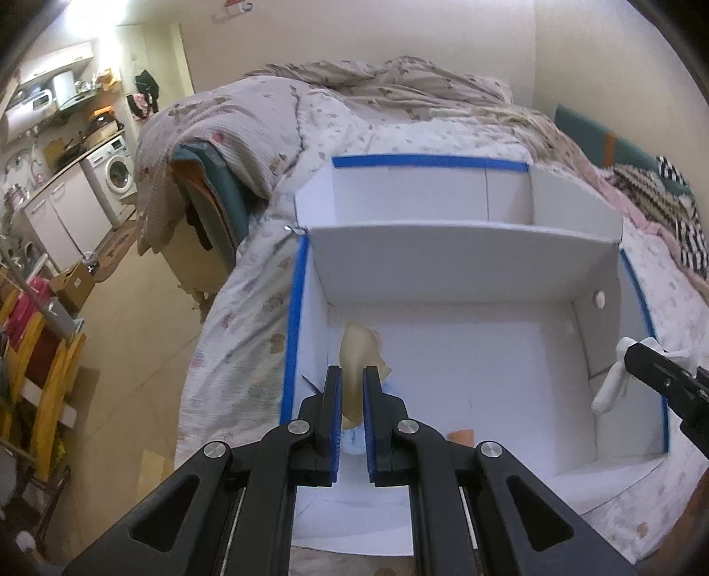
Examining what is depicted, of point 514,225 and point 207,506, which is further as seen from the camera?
point 514,225

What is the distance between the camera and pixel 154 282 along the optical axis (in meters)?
1.197

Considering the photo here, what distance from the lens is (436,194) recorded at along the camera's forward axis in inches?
15.45

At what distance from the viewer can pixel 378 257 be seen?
0.237 metres

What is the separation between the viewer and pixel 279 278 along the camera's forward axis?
39.8 cm

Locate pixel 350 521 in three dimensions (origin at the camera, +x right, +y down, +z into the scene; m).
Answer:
(-0.001, 0.202, 0.191)

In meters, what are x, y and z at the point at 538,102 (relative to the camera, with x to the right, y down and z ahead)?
(1.209, -1.290, 1.092)

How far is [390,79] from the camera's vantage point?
1.000m

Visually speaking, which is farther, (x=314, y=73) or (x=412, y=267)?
(x=314, y=73)

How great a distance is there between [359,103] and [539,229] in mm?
1197

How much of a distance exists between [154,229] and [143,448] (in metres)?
0.773

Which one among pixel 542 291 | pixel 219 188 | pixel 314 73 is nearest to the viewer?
pixel 542 291

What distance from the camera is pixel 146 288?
3.882 feet

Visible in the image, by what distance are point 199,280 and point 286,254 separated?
647 millimetres

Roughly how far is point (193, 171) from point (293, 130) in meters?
0.387

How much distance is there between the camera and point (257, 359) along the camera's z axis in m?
0.312

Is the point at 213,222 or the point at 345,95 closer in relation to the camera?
the point at 213,222

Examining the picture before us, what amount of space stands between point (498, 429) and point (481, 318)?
126mm

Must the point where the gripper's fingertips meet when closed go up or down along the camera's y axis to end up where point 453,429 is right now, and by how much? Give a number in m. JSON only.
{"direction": "down", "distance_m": 0.090}

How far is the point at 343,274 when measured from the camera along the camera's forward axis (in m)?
0.260

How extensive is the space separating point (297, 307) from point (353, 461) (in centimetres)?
15.9

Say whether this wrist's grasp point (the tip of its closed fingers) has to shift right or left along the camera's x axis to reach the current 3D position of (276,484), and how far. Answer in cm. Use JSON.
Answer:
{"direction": "left", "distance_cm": 1.7}

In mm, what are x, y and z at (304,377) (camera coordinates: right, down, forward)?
(-34, 54, 189)

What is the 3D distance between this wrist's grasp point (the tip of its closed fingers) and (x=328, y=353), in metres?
0.159

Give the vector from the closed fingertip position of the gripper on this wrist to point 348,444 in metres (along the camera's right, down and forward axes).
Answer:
(-0.003, 0.087, 0.080)

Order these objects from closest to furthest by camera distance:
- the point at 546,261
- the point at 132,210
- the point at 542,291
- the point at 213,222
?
1. the point at 546,261
2. the point at 542,291
3. the point at 213,222
4. the point at 132,210

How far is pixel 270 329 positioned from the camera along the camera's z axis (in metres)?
0.340
